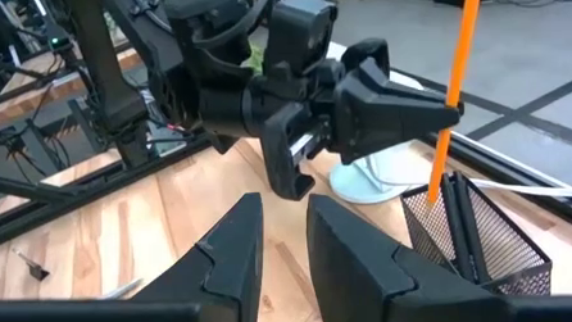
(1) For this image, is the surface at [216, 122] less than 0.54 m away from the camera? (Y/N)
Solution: Y
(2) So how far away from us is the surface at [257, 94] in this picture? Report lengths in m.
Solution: 0.328 m
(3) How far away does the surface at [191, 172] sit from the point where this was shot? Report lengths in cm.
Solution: 67.6 cm
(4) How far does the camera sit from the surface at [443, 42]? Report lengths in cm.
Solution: 287.3 cm
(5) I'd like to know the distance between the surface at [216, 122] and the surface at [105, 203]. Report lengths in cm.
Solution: 40.5 cm
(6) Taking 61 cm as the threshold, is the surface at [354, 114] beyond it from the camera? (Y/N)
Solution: N
